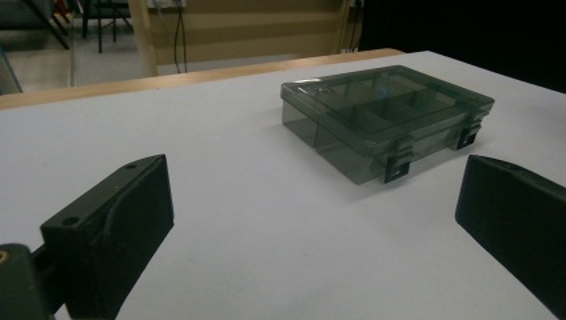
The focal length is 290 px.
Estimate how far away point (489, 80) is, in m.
0.522
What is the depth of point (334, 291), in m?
0.173
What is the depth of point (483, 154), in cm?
31.5
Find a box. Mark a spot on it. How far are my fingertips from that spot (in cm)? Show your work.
Where the fingertips would meet: pixel (308, 165), depth ≈ 11.2 cm
Box: pixel (421, 115), depth ≈ 28.5 cm
Ahead = object depth - fingertip depth = 28.5 - 11.2 = 17.3 cm
Right of the fingertips ≈ 12.6 cm
Down from the fingertips ≈ -4.6 cm
Straight-line distance = √(ahead² + right² + down²) = √(17.3² + 12.6² + (-4.6)²) = 21.9 cm
